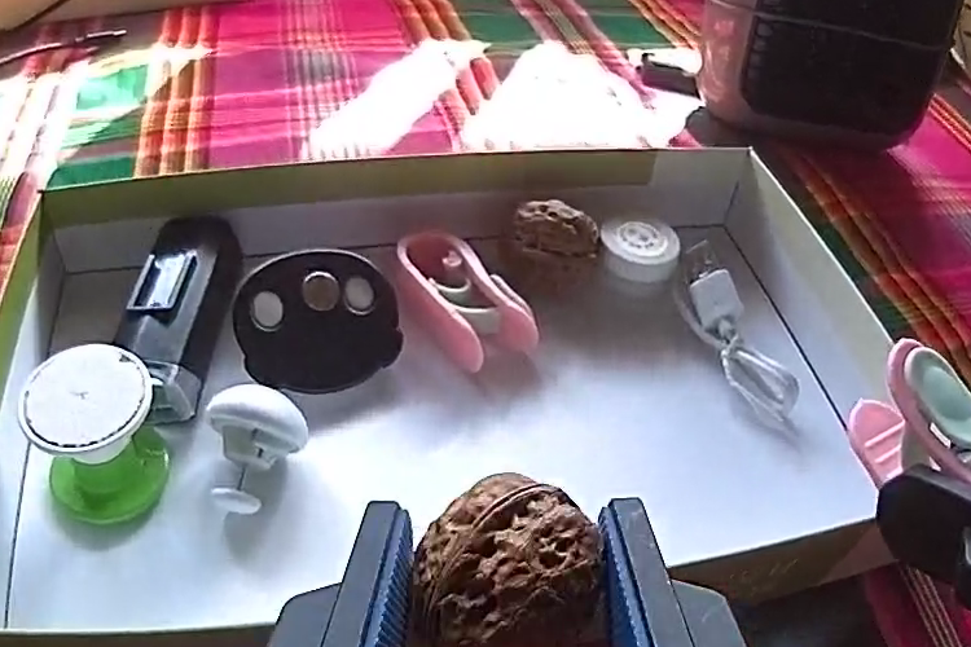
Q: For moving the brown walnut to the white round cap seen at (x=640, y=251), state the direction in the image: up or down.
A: up
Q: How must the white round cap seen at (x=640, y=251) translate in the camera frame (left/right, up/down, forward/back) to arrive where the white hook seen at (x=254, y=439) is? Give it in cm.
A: left by 10.2 centimeters, then down by 5.0 centimeters, then back by 6.4 centimeters
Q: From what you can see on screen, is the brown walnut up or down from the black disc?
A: down
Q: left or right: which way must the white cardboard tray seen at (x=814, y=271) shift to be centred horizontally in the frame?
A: left
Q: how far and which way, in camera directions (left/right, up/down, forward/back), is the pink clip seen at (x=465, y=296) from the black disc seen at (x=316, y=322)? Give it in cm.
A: right by 4.0 centimeters, then up by 0.8 centimeters, then forward by 1.8 centimeters
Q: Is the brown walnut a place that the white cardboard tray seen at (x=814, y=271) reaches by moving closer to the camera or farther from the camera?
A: closer
